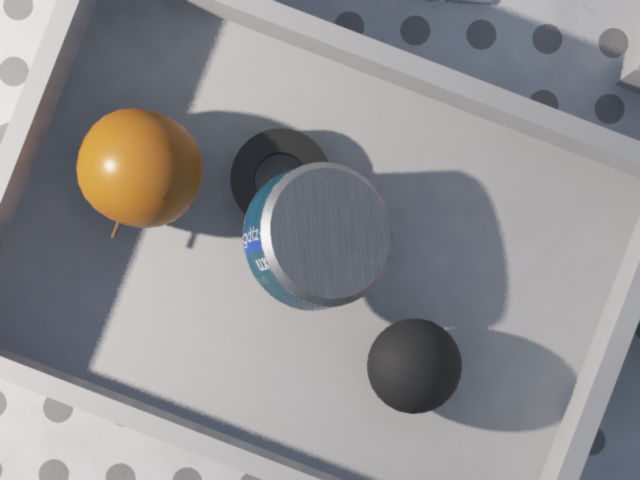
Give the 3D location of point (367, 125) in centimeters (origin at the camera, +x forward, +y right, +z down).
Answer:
(134.7, 2.9, -7.0)

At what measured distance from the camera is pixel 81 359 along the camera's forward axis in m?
1.340

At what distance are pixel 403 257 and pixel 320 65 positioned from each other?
0.419ft

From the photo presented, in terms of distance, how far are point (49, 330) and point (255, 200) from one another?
15.6 cm

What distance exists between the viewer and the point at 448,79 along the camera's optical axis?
127.6cm

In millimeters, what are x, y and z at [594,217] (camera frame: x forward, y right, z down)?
(1346, 167, -14)

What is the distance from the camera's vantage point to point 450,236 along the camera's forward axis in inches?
52.94

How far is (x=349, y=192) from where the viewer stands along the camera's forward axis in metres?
1.292

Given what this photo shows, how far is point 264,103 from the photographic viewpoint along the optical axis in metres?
1.346

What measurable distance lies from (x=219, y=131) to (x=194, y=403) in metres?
0.166

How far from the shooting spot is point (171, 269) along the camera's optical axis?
1342mm

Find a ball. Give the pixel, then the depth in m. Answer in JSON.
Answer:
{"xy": [414, 366], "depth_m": 1.286}

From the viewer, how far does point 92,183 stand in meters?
1.282

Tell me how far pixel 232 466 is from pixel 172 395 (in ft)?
0.296

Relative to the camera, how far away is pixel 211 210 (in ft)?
4.409
